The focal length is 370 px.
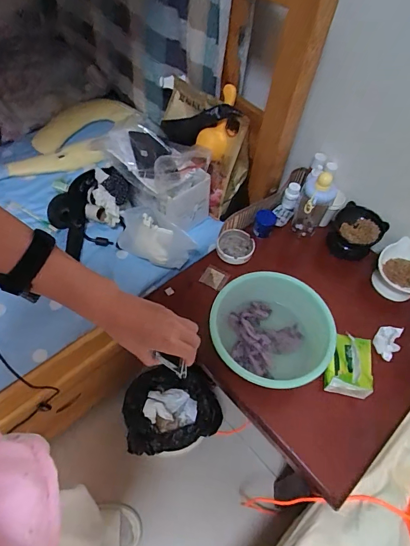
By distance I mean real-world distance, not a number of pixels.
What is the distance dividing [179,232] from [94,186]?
283mm

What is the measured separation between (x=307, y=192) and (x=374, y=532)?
28.63 inches

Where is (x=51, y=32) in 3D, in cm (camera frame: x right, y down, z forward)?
(-55.2, -86.8, 133.4)

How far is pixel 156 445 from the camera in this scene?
0.891 m

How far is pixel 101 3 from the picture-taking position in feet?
3.590

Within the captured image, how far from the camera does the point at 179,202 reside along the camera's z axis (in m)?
0.929

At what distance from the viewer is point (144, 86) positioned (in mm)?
1129

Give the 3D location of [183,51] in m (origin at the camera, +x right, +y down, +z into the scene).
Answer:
(-0.057, -0.576, 0.960)

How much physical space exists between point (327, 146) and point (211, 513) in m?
1.065

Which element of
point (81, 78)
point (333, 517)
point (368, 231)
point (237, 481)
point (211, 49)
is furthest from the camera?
point (81, 78)

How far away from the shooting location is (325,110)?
2.969 ft

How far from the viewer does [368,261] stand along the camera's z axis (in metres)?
0.982

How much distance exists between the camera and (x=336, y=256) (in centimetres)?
101.3

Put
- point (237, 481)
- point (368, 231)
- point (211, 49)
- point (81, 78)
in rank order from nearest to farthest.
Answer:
point (211, 49) < point (368, 231) < point (237, 481) < point (81, 78)

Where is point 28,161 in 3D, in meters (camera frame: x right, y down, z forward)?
(-0.552, -0.349, 1.159)

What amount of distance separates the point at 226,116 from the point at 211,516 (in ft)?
3.575

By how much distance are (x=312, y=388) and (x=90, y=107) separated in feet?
3.534

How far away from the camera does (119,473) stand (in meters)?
1.098

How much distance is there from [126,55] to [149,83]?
0.135 meters

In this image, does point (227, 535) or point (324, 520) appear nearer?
point (324, 520)

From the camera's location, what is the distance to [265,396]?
798 mm

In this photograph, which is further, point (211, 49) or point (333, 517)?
point (211, 49)

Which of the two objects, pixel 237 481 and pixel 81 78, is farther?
pixel 81 78
